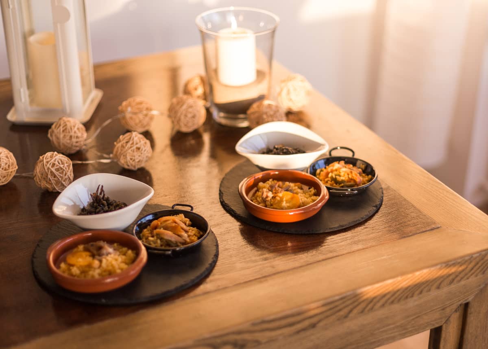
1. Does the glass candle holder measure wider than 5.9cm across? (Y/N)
Y
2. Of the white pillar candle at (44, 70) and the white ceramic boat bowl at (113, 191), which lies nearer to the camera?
The white ceramic boat bowl
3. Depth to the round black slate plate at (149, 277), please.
101.5cm
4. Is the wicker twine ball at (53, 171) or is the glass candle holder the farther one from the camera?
The glass candle holder
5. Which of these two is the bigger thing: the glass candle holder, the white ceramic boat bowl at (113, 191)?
The glass candle holder
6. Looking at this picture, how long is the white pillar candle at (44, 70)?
12.8cm
